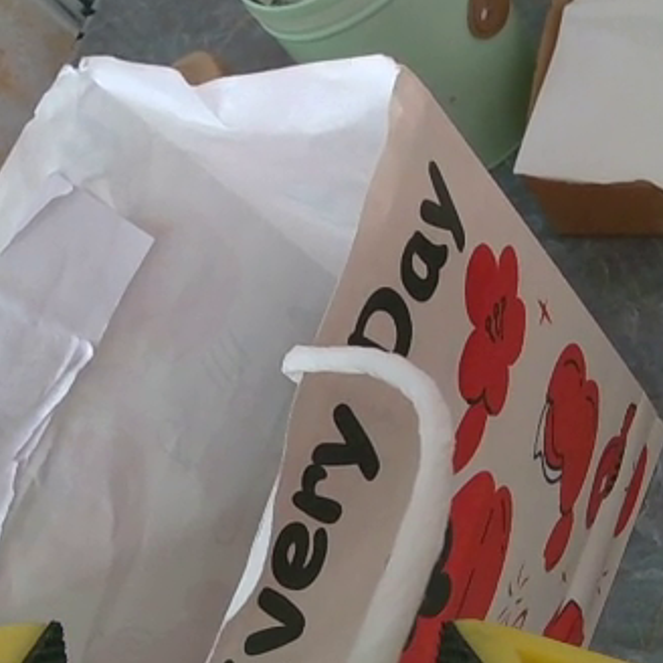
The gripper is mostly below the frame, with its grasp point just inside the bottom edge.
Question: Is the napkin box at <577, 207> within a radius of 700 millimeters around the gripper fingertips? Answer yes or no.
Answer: yes

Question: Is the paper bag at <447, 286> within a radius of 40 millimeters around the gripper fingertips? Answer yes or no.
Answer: no

